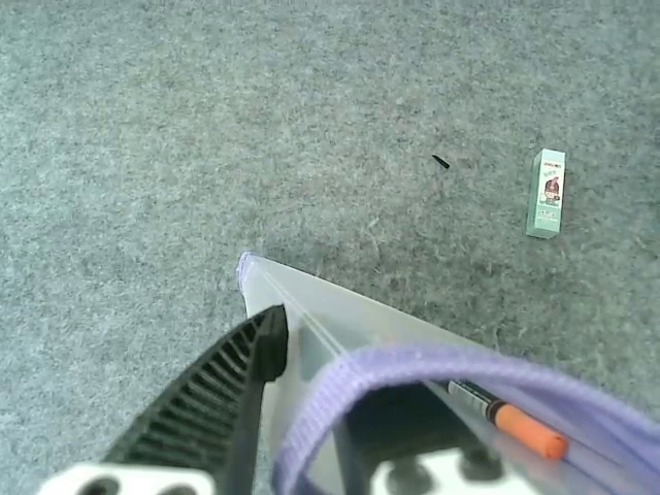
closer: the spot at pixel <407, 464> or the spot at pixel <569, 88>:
the spot at pixel <407, 464>
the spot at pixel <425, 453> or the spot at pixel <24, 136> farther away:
the spot at pixel <24, 136>
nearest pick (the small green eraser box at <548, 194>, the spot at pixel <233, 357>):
the spot at pixel <233, 357>
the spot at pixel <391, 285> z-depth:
11.2 in
